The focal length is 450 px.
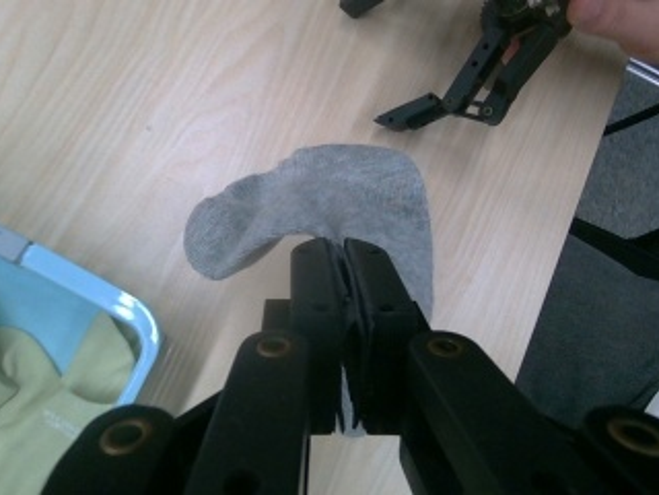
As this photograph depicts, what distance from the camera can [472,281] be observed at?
0.990 feet

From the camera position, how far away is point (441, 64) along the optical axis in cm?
32.2

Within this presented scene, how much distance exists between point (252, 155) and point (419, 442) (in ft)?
0.77

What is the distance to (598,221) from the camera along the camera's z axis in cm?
115.3

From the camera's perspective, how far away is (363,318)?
3.38 inches

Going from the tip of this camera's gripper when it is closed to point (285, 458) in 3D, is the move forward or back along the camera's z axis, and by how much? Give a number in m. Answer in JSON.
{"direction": "back", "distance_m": 0.064}

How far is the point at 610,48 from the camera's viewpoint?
1.165 ft

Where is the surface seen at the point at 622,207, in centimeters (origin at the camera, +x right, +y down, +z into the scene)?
(73.2, -10.1, 117.8)

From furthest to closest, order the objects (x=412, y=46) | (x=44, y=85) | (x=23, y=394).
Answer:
(x=412, y=46) → (x=44, y=85) → (x=23, y=394)

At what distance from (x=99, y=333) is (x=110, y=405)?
1.66 inches

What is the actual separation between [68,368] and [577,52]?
1.333ft

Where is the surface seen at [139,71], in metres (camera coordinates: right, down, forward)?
(-0.121, -0.111, 0.273)

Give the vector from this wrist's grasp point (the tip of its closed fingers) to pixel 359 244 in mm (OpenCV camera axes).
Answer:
(7, -8, 4)

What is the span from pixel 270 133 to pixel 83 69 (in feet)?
0.40

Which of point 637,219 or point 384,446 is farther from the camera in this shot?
point 637,219

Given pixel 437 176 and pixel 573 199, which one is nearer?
pixel 437 176

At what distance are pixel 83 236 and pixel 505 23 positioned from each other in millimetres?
266

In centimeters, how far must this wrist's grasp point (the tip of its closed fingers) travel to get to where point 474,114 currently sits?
19.3

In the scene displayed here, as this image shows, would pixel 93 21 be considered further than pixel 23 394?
Yes

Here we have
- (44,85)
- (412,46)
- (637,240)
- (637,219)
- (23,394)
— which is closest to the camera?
(23,394)

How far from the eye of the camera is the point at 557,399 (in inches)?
15.39

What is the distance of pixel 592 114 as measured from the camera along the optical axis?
0.34 metres

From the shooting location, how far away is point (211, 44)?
285mm

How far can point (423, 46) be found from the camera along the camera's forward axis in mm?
320

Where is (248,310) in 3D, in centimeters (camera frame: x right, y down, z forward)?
(-4.9, 3.8, 26.7)

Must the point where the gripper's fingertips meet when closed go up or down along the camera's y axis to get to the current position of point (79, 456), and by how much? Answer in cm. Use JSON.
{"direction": "down", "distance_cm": 1.7}

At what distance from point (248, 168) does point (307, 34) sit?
0.10 meters
